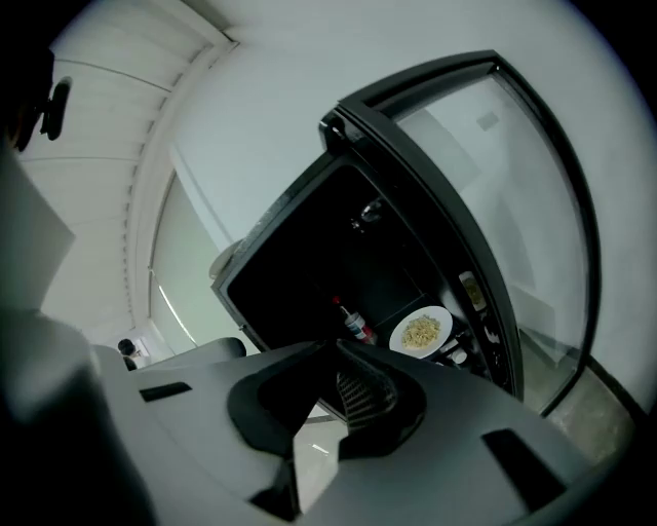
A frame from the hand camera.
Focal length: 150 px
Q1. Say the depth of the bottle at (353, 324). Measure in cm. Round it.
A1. It's roughly 49cm from the lens.

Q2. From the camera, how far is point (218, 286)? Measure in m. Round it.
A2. About 0.27m.

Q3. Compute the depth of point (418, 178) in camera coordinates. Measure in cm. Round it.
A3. Somewhere near 12cm.

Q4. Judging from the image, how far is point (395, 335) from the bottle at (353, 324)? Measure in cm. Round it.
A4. Close to 17cm.

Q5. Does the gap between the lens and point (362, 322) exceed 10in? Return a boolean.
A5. True

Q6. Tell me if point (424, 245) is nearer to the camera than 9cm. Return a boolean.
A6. False

